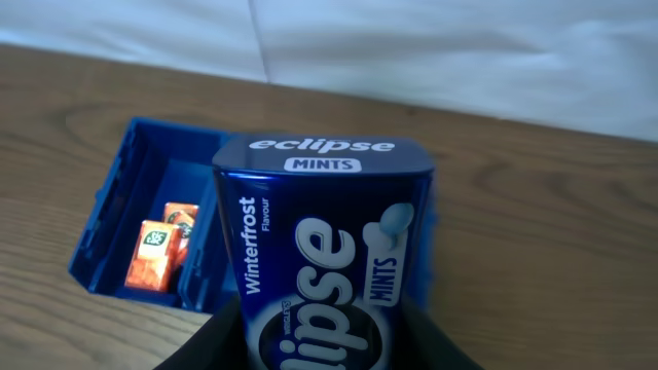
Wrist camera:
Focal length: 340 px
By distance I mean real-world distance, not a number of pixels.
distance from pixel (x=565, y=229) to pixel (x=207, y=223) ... 39.3 cm
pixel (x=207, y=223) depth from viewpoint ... 29.3 cm
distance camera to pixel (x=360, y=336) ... 6.4 cm
